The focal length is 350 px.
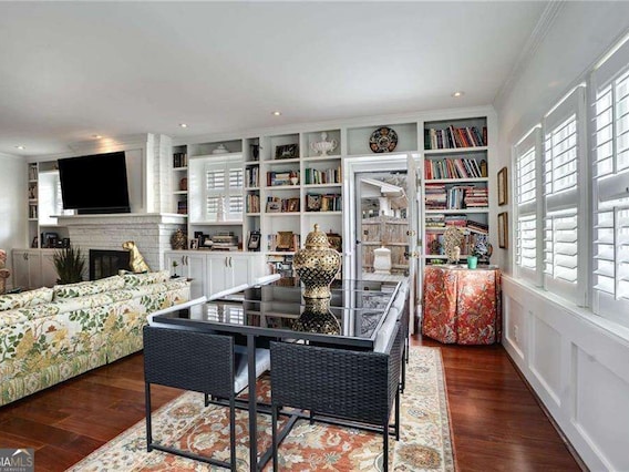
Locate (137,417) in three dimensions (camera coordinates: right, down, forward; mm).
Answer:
(-1071, 1100, 2130)

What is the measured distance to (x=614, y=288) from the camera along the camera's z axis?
1.44m

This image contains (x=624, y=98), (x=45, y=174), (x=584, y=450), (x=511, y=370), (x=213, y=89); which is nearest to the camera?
(x=624, y=98)

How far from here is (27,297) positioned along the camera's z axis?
2.32 metres

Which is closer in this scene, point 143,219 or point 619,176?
point 619,176

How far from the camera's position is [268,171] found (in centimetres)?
491

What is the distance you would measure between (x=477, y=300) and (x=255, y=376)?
2528 millimetres

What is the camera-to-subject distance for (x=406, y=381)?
2600 millimetres

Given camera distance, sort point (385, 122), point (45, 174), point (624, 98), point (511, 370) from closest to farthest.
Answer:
point (624, 98), point (511, 370), point (385, 122), point (45, 174)

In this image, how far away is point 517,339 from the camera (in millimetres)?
2839

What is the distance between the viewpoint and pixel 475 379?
2.64 m

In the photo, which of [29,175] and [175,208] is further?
[29,175]

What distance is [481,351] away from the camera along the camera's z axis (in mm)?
3225

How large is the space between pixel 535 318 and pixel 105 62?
148 inches

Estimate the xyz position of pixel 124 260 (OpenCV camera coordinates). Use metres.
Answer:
(-2.81, 0.37, 5.19)

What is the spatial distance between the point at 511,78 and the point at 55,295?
13.3ft

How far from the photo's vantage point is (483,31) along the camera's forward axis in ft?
7.86

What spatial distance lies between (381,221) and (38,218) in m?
6.00

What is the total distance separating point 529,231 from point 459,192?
1.50 meters

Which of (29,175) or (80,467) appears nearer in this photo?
(80,467)

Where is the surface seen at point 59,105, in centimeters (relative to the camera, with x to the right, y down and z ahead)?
(-274, -140, 377)

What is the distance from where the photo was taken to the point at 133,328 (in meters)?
3.06

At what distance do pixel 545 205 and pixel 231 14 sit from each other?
237 cm
